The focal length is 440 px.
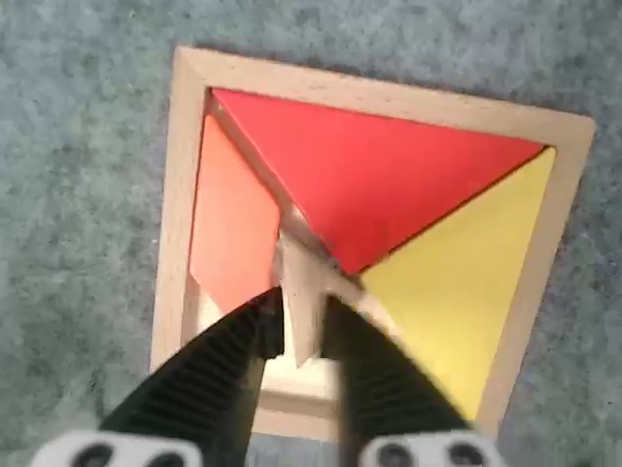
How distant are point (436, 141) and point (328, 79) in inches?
1.45

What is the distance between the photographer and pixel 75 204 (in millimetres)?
146

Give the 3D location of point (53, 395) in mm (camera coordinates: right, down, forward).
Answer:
(-94, 62, 165)

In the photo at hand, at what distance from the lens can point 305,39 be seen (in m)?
0.132

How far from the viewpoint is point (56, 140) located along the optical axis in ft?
0.464

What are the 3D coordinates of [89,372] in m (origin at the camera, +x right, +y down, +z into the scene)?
(-0.079, 0.053, 0.162)

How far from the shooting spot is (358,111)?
13.0 centimetres

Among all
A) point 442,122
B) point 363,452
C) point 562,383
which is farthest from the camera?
point 562,383

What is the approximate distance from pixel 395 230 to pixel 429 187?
17 mm

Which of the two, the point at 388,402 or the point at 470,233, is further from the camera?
the point at 470,233

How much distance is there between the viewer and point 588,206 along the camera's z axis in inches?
5.61

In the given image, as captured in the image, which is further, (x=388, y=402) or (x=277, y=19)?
(x=277, y=19)

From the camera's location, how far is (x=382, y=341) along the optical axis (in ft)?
0.346

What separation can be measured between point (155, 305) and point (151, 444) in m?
0.080

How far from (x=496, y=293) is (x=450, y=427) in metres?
0.075

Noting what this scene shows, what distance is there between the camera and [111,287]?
15.3 centimetres

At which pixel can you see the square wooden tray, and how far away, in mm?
(388, 92), 127 mm

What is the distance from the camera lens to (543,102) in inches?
5.30
